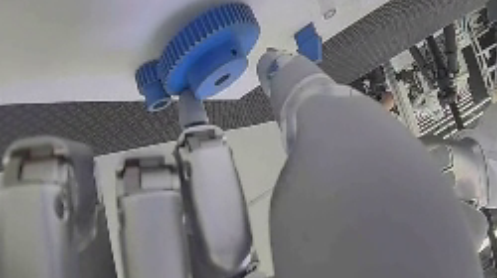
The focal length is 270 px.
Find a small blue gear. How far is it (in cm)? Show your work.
Pixel: (213, 48)
Edges: (165, 86), (256, 18)
Span in pixels = sqrt((256 - 165)**2 + (86 - 18)**2) = 114 px
Real span ~ 6.0 cm
Depth = focal length * real span / span in pixels = 270 * 6.0 / 114 = 14.2 cm
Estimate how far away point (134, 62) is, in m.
0.15
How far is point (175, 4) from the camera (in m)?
0.12
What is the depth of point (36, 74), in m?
0.11
